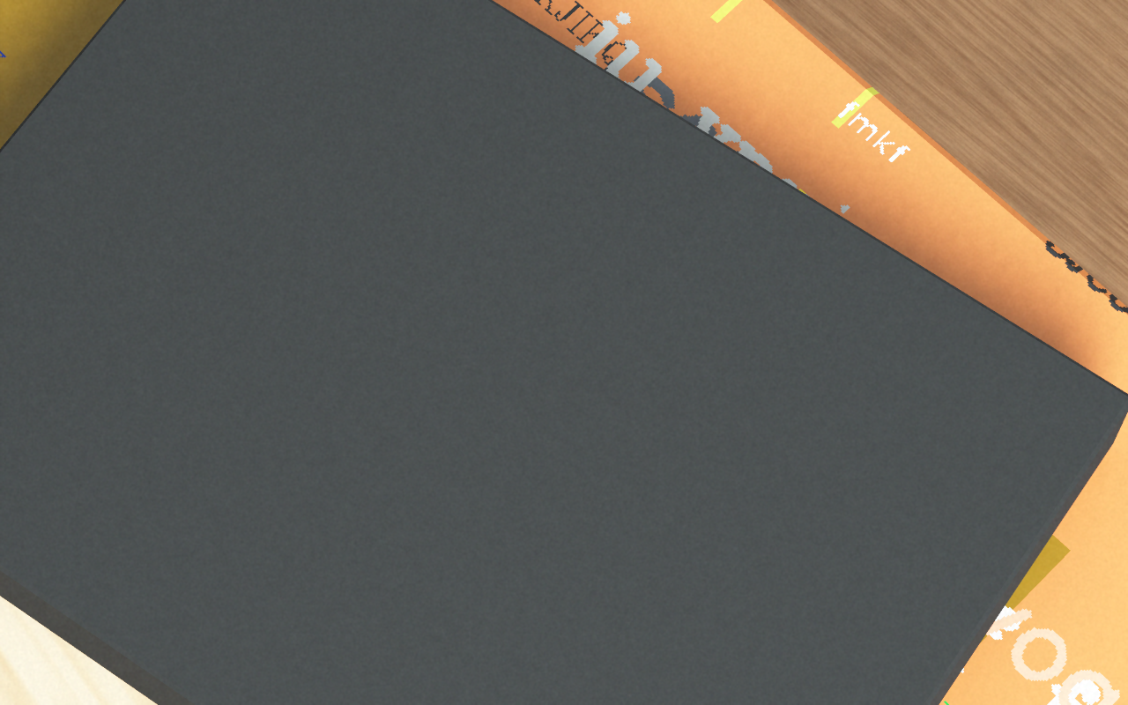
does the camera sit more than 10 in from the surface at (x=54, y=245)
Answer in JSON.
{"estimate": true}
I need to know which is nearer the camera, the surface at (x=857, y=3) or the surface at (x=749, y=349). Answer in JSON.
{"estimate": "surface at (x=749, y=349)"}
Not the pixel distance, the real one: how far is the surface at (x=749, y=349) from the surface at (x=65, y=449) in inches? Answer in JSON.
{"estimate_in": 4.9}
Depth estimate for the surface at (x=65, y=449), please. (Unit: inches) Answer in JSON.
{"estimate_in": 22.9}
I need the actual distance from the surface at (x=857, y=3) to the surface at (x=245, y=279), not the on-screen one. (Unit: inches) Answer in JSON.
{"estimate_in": 34.8}
